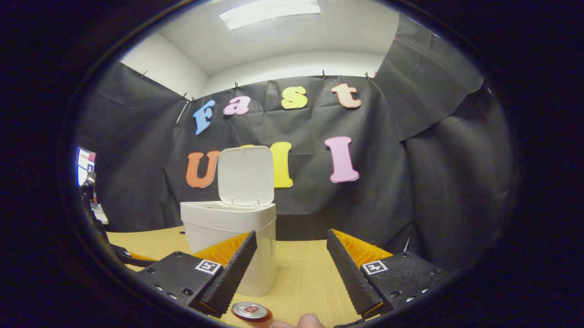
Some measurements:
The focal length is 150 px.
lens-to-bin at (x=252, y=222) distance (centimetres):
24.7
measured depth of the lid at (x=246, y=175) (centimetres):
42.4
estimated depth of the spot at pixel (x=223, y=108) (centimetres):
102.8
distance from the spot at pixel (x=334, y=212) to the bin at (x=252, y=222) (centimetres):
60.6
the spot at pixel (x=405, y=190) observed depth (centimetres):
67.8
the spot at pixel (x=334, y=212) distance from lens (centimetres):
75.0
